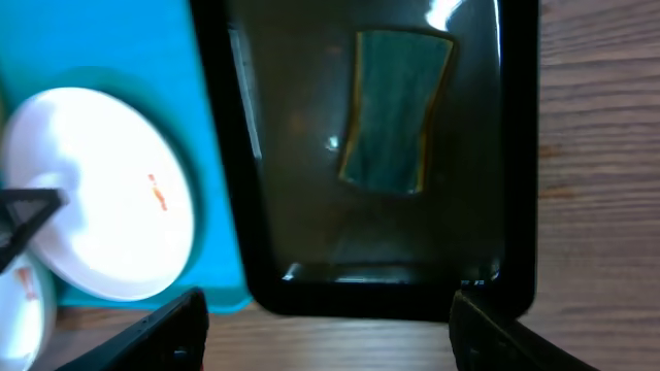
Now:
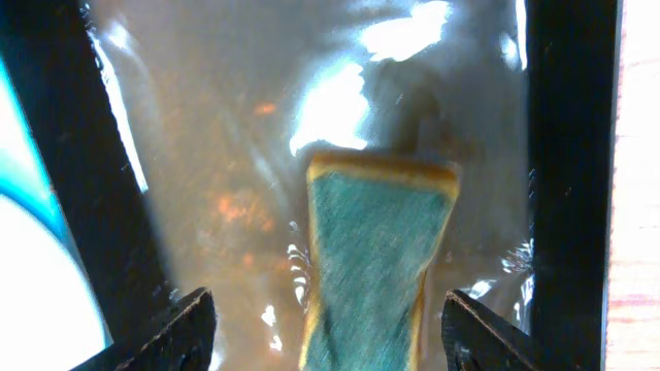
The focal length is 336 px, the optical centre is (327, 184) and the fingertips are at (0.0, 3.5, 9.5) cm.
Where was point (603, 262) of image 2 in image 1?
[537, 97]
